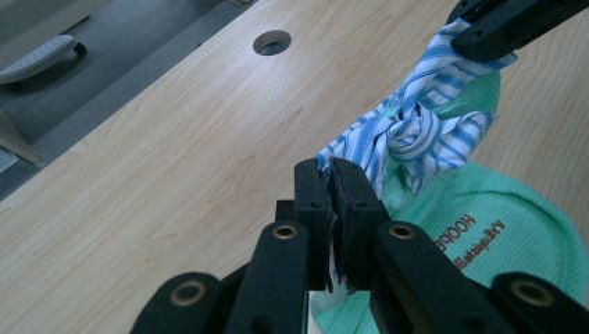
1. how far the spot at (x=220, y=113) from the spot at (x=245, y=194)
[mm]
106mm
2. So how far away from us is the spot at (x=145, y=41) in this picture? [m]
1.402m
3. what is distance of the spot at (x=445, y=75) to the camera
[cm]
14.3cm
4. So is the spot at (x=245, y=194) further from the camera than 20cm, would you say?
yes
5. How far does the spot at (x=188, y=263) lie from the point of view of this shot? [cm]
24.7cm
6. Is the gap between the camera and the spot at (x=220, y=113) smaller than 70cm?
yes
